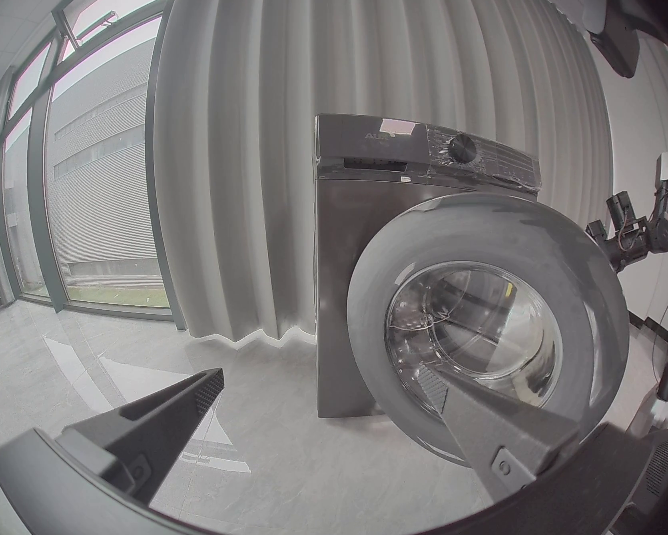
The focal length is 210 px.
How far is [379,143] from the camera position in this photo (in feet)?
1.128

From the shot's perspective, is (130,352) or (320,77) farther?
(130,352)

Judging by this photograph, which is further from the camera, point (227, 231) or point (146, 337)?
point (146, 337)

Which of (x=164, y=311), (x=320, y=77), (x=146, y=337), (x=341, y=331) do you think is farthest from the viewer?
(x=164, y=311)

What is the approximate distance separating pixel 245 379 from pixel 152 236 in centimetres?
95.1

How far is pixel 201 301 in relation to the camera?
35.00 inches

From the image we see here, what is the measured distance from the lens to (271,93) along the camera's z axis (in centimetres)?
61.9

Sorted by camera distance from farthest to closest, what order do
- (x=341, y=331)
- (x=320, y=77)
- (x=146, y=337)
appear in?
1. (x=146, y=337)
2. (x=320, y=77)
3. (x=341, y=331)

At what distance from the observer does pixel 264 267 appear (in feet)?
2.743

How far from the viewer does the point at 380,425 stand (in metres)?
0.593

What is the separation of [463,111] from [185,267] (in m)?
1.440

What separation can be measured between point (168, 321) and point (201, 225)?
775mm

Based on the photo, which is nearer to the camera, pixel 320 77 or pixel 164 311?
pixel 320 77

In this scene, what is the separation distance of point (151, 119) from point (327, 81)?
0.802 meters

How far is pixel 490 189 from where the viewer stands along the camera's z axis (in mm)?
393

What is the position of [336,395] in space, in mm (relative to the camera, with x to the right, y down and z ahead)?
(12, 383, 561)

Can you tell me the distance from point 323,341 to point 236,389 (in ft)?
1.681

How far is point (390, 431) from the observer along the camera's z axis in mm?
570

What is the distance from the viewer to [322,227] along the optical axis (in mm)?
395

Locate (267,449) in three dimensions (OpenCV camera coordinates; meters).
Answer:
(-0.192, 0.561, 0.489)

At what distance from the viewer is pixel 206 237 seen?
76.8cm

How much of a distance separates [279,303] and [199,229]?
0.486m

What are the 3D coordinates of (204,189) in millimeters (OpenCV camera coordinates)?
(-500, -309, 690)
